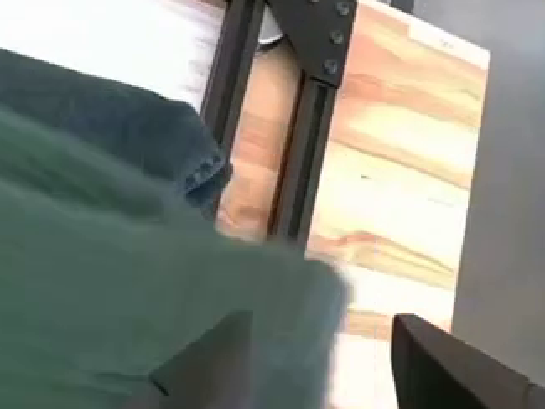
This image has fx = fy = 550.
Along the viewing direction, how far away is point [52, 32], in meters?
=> roughly 0.307 m
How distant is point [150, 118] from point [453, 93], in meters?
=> roughly 0.234 m
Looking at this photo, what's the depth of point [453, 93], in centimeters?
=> roughly 40.2 cm
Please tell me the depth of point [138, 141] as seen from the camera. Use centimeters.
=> roughly 27.2 cm
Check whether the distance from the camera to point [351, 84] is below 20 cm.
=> no
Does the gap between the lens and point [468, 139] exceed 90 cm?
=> no
